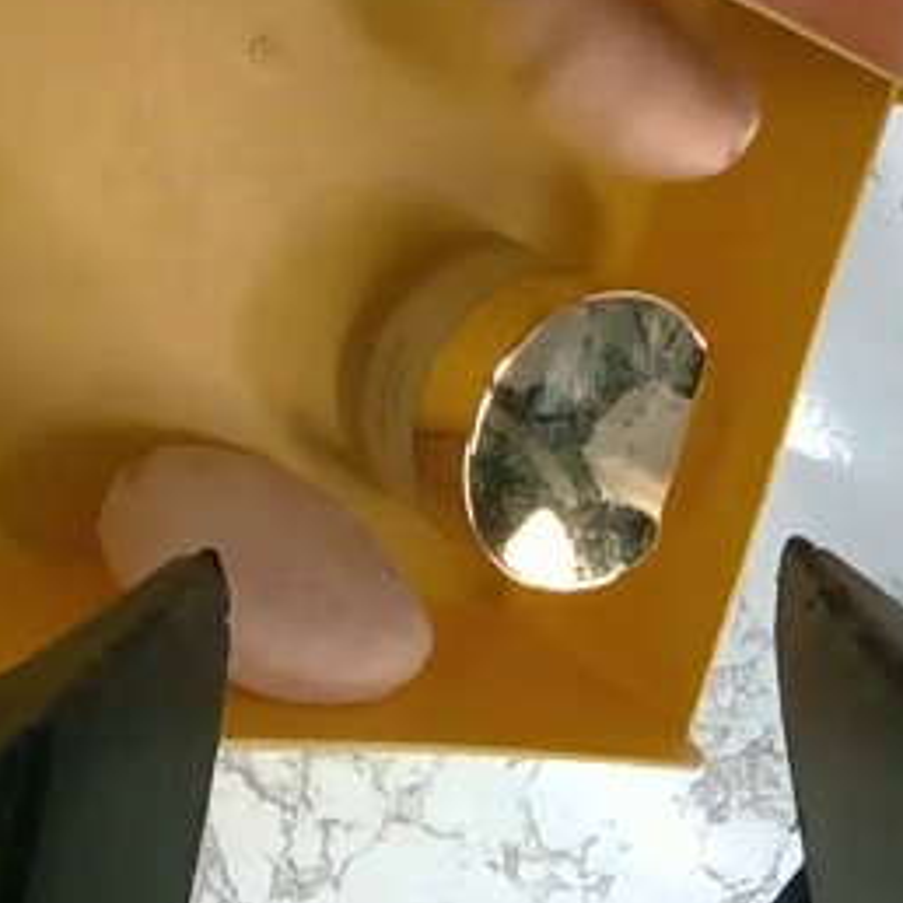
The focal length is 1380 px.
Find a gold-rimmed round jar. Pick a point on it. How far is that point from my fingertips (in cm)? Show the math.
Where the fingertips would meet: pixel (497, 577), depth ≈ 14.9 cm
Gold-rimmed round jar: pixel (582, 435), depth ≈ 23.6 cm
Ahead = object depth - fingertip depth = 23.6 - 14.9 = 8.7 cm
Right of the fingertips ≈ 1.4 cm
Down from the fingertips ≈ -1.3 cm
Total distance = √(ahead² + right² + down²) = √(8.7² + 1.4² + (-1.3)²) = 8.9 cm
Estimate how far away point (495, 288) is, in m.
0.241
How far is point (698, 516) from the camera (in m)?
0.258
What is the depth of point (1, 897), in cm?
8.3
